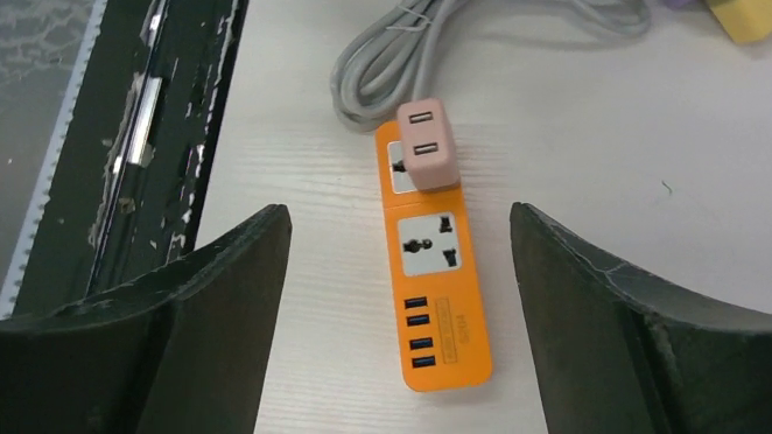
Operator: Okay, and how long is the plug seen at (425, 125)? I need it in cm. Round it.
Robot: 5 centimetres
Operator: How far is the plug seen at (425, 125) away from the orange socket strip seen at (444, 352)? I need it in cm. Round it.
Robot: 12 centimetres
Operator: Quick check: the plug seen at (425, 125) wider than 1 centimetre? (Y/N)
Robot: Y
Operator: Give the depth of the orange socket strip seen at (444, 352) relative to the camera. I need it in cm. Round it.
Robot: 27 centimetres
